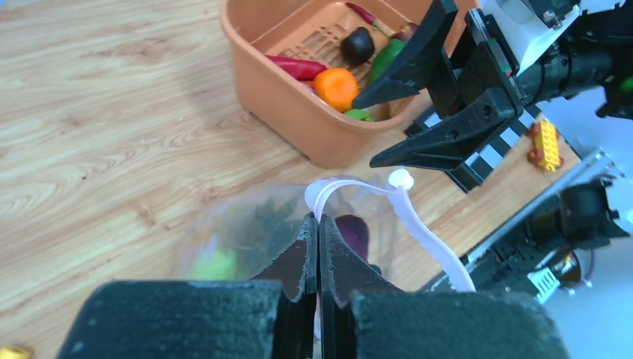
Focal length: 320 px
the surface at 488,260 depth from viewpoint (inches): 21
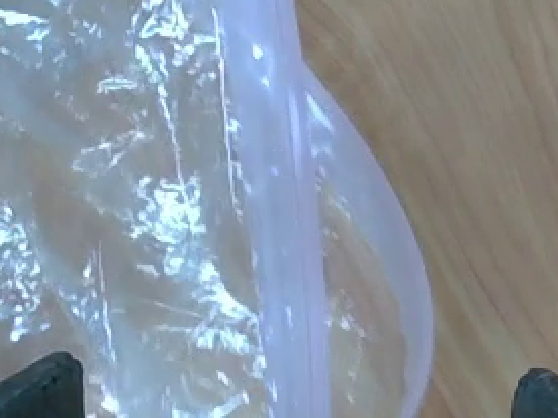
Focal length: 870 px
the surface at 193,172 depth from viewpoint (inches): 11
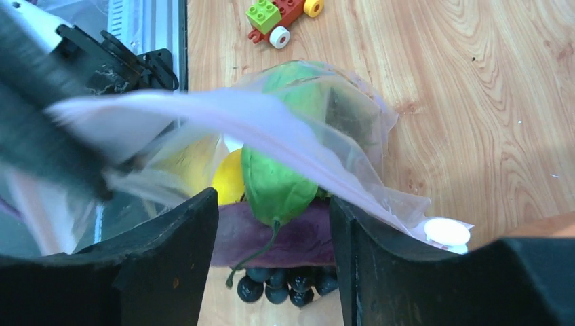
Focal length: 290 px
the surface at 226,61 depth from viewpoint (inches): 16
